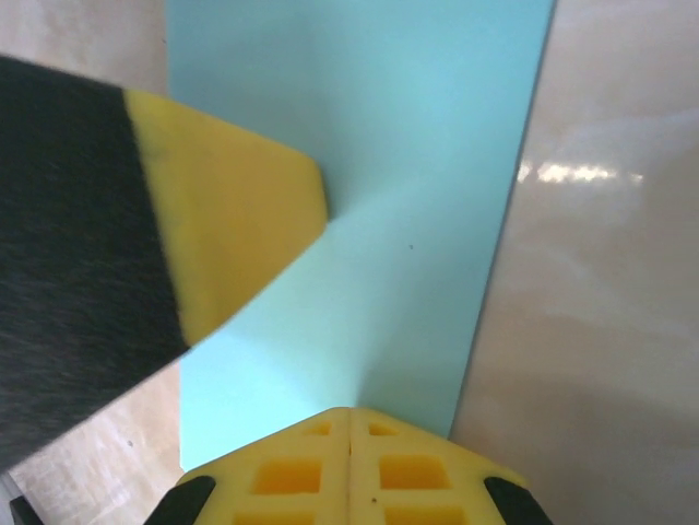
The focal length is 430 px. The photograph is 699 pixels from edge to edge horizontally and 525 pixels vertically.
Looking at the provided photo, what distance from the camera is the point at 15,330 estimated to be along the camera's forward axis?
3.9 centimetres

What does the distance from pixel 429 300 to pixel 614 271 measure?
1.17 inches

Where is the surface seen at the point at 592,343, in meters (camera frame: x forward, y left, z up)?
(0.063, -0.036, -0.011)

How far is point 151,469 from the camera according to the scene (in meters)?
0.179

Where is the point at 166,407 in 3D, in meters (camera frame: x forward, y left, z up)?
(0.156, 0.067, -0.051)

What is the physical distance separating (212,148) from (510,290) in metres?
0.049

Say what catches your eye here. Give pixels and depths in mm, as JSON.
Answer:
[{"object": "paper", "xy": [438, 163], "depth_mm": 72}]

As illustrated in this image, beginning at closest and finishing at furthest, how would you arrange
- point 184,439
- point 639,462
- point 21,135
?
1. point 21,135
2. point 639,462
3. point 184,439

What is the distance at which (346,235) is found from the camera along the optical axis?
0.087 m

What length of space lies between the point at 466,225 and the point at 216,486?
0.181 ft

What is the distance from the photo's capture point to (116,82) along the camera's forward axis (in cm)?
13.0

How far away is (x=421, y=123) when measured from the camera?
0.237 feet

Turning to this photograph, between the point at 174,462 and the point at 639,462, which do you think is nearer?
the point at 639,462

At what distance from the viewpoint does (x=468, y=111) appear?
2.64 inches

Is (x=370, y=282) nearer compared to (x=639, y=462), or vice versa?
(x=639, y=462)

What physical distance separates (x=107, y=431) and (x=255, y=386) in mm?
131

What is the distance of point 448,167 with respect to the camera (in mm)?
71

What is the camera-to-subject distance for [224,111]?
102 mm
